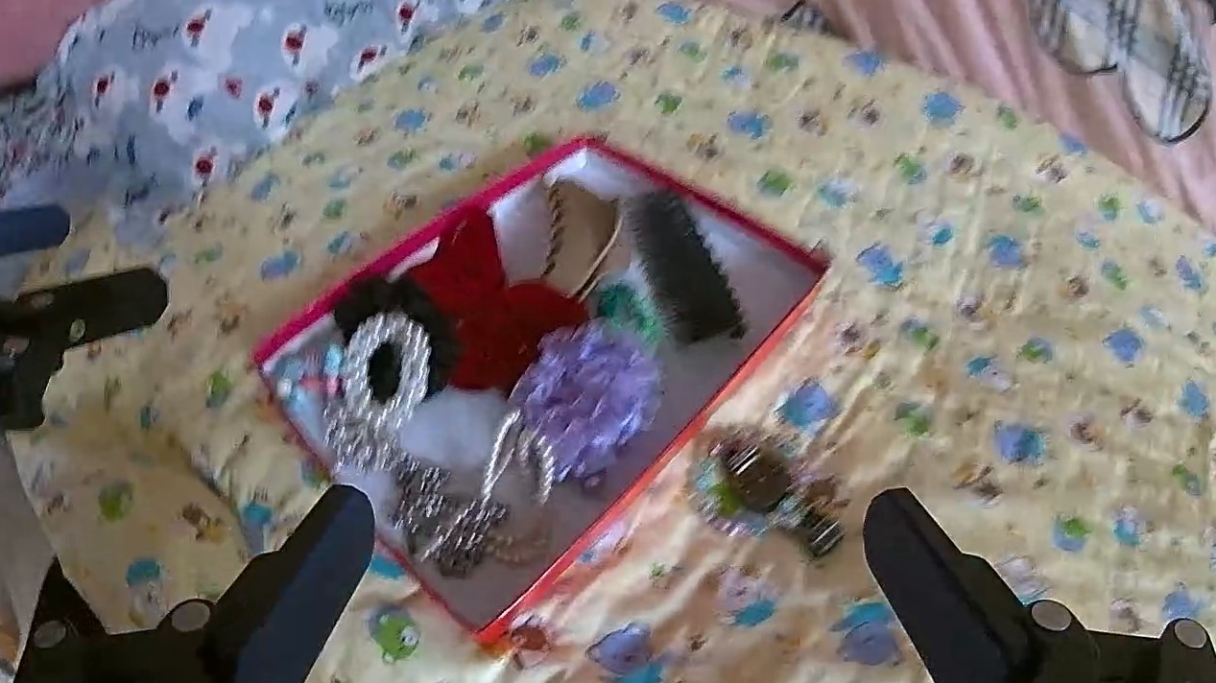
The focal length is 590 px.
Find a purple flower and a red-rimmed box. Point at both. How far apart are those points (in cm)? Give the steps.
Purple flower: pixel (588, 395), depth ≈ 28.1 cm
Red-rimmed box: pixel (774, 278), depth ≈ 36.4 cm
Gap across the image ≈ 13.0 cm
Depth gap = 36.4 - 28.1 = 8.3 cm
Distance = √(gap across the image² + depth gap²) = √(13.0² + 8.3²) = 15.4 cm
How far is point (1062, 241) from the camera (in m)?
0.358
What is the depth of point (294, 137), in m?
0.502
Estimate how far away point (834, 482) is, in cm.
28.3
